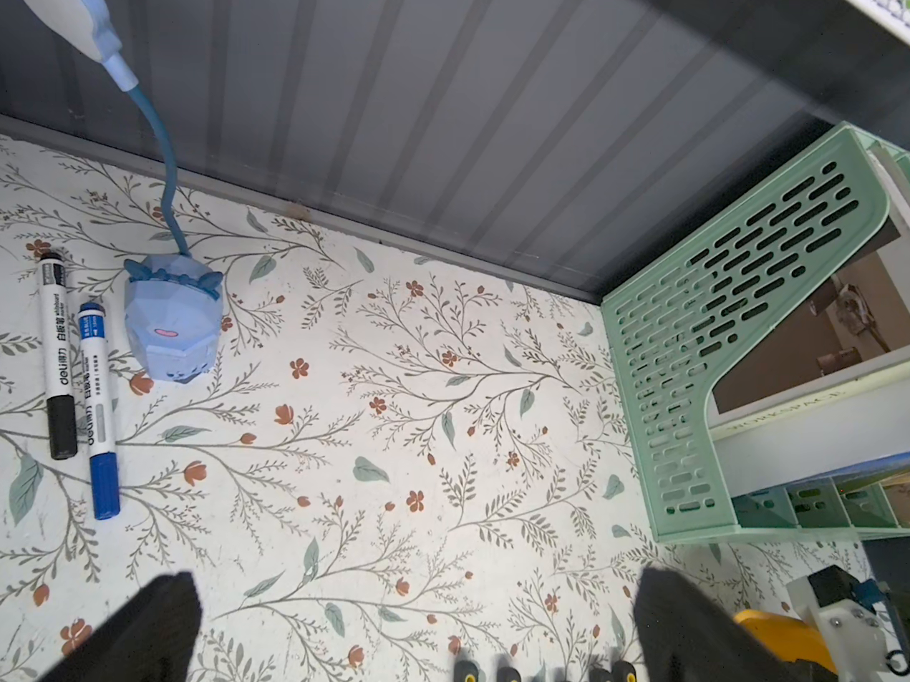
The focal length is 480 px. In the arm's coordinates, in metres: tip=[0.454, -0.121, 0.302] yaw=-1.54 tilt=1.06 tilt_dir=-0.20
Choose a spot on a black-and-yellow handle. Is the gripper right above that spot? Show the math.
Black-and-yellow handle: pixel (465, 671)
Going straight down, the gripper lands at: (248, 625)
Error right in the picture: about 0.153 m
Error up in the picture: about -0.025 m
Picture right, in the arm's axes = (cos(yaw), sin(yaw)) = (cos(-1.54), sin(-1.54)) = (0.031, -1.000)
Picture up, in the arm's axes = (-sin(yaw), cos(yaw)) = (1.000, 0.031)
Move = error right * picture right + error up * picture up = 0.153 * (0.031, -1.000) + (-0.025) * (1.000, 0.031) = (-0.020, -0.154) m
New position = tip + move = (0.454, -0.121) + (-0.020, -0.154) = (0.434, -0.275) m
Distance to move = sqrt((-0.020)^2 + (-0.154)^2) = 0.155 m
Lined up (within 0.02 m)? 0.155 >= 0.02, so no
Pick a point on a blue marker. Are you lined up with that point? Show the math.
Blue marker: pixel (93, 316)
Going straight down, the gripper lands at: (248, 625)
Error right in the picture: about -0.139 m
Error up in the picture: about 0.176 m
Picture right, in the arm's axes = (cos(yaw), sin(yaw)) = (cos(-1.54), sin(-1.54)) = (0.031, -1.000)
Picture up, in the arm's axes = (-sin(yaw), cos(yaw)) = (1.000, 0.031)
Move = error right * picture right + error up * picture up = -0.139 * (0.031, -1.000) + 0.176 * (1.000, 0.031) = (0.172, 0.144) m
New position = tip + move = (0.454, -0.121) + (0.172, 0.144) = (0.626, 0.023) m
Distance to move = sqrt(0.172^2 + 0.144^2) = 0.224 m
Lined up (within 0.02 m)? 0.224 >= 0.02, so no
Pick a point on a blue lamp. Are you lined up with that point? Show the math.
Blue lamp: pixel (175, 310)
Going straight down, the gripper lands at: (248, 625)
Error right in the picture: about -0.079 m
Error up in the picture: about 0.154 m
Picture right, in the arm's axes = (cos(yaw), sin(yaw)) = (cos(-1.54), sin(-1.54)) = (0.031, -1.000)
Picture up, in the arm's axes = (-sin(yaw), cos(yaw)) = (1.000, 0.031)
Move = error right * picture right + error up * picture up = -0.079 * (0.031, -1.000) + 0.154 * (1.000, 0.031) = (0.152, 0.084) m
New position = tip + move = (0.454, -0.121) + (0.152, 0.084) = (0.606, -0.037) m
Distance to move = sqrt(0.152^2 + 0.084^2) = 0.174 m
Lined up (within 0.02 m)? 0.174 >= 0.02, so no
